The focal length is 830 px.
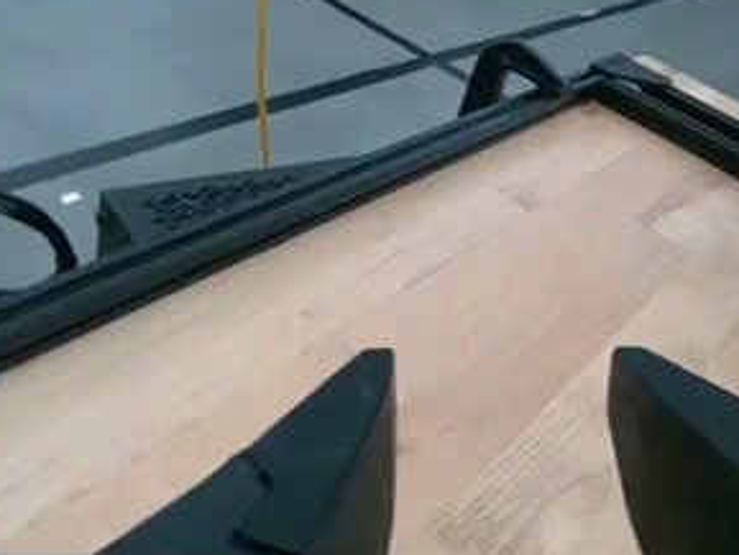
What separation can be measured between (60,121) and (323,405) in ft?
6.769

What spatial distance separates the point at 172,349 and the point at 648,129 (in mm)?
475

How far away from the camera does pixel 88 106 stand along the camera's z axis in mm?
2069

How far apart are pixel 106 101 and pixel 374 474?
2169 mm

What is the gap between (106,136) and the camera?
197.8 cm

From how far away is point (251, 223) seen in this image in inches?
16.58

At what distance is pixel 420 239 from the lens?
1.551ft

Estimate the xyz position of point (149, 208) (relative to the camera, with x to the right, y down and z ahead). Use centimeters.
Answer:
(-22.9, -7.3, 88.3)

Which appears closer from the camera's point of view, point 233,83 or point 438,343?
point 438,343

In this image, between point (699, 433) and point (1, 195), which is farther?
point (1, 195)

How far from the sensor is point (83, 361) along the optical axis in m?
0.345

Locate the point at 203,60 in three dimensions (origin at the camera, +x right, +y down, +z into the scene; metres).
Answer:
(-0.478, -0.631, 2.399)

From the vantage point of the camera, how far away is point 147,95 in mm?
2170

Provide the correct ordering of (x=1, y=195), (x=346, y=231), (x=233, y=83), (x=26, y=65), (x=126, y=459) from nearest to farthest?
(x=126, y=459) < (x=346, y=231) < (x=1, y=195) < (x=26, y=65) < (x=233, y=83)

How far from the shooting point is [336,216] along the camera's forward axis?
0.467 metres

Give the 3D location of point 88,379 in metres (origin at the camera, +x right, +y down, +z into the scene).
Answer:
(-0.111, 0.040, 0.339)

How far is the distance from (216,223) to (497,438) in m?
0.168

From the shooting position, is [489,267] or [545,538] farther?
[489,267]

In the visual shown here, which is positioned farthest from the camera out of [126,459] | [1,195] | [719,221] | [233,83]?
[233,83]

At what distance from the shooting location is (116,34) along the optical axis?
239.6 centimetres

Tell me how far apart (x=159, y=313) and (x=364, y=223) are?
0.452 feet

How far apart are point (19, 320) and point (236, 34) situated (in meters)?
2.412

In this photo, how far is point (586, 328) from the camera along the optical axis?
44.5 cm
